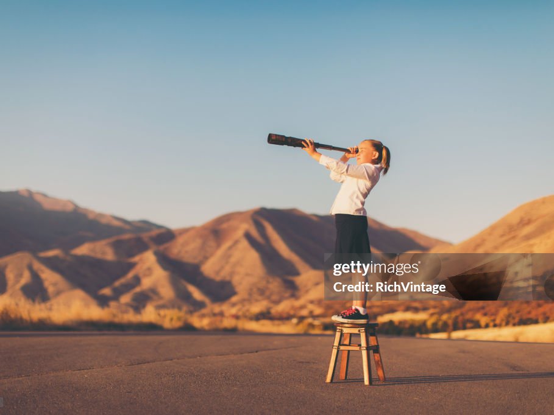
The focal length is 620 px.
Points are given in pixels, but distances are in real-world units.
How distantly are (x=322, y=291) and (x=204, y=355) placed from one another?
58732 mm

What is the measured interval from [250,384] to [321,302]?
48.3 m

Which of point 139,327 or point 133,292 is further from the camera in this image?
point 133,292

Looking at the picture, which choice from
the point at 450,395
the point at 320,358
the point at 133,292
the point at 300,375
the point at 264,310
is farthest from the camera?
the point at 133,292

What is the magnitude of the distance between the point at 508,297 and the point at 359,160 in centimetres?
2832

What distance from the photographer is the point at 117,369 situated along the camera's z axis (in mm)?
7444

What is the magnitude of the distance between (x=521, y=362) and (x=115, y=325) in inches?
542

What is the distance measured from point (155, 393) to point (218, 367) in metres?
1.93

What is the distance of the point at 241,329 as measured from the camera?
80.2 ft

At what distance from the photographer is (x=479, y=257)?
1738 inches

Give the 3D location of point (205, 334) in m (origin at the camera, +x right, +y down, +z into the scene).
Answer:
(-1.68, 2.98, 14.47)

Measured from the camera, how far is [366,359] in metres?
6.53

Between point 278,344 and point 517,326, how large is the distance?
581 inches

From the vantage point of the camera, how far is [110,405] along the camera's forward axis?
5.28 meters

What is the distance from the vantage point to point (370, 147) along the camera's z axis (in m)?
6.88

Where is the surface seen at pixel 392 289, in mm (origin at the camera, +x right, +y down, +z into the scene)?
(1851, 1318, 10051)

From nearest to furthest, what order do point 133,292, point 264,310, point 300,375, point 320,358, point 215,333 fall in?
point 300,375 < point 320,358 < point 215,333 < point 264,310 < point 133,292

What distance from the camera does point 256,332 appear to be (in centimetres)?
2047

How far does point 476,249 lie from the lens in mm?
49736

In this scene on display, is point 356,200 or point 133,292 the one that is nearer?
point 356,200

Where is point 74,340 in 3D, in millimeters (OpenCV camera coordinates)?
(-3598, 2368, 10994)

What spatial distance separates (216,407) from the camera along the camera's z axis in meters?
5.33

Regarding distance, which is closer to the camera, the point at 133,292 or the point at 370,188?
the point at 370,188
